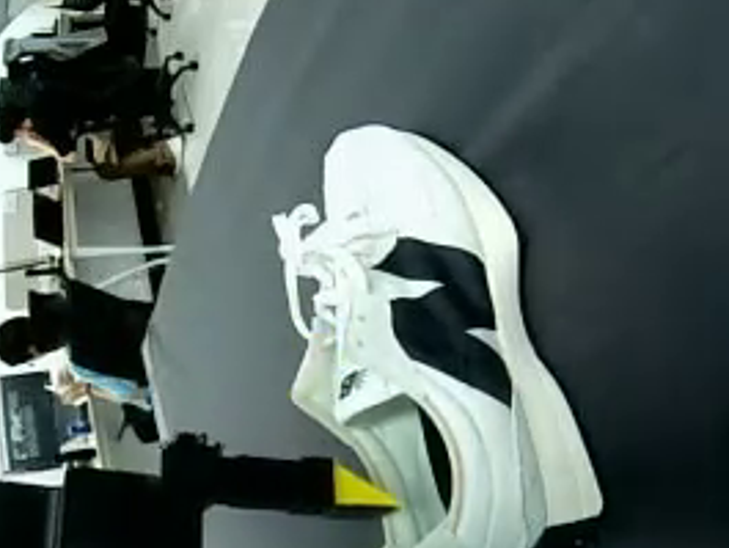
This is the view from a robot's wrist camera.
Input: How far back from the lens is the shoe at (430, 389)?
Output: It's roughly 10.3 inches from the lens.
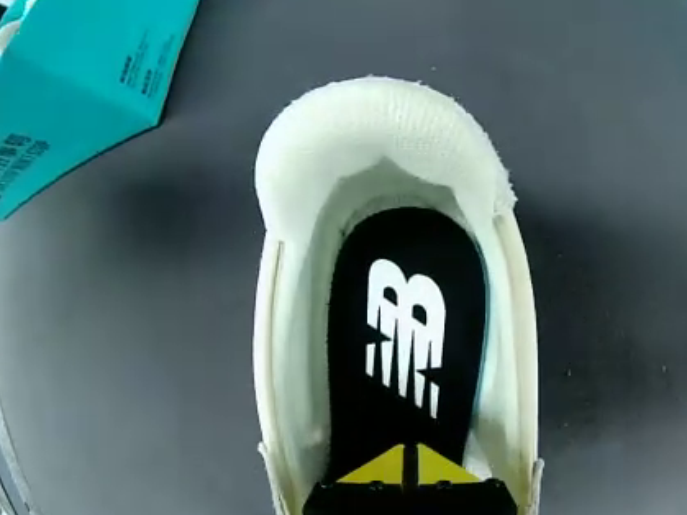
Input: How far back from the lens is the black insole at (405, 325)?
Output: It's roughly 4.7 inches from the lens.
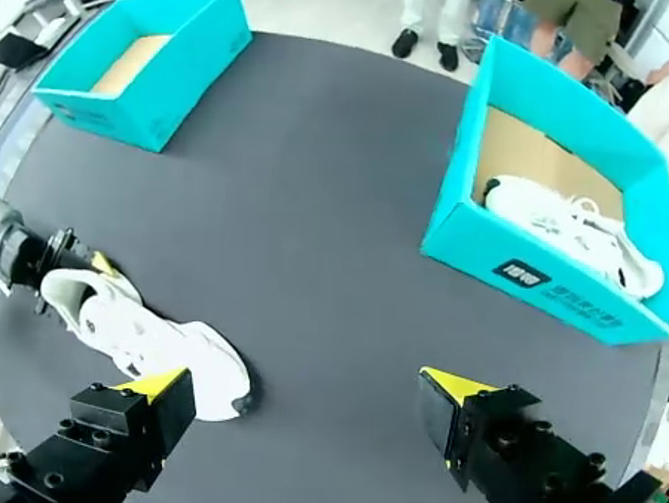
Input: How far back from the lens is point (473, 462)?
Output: It's roughly 2.6 inches from the lens.
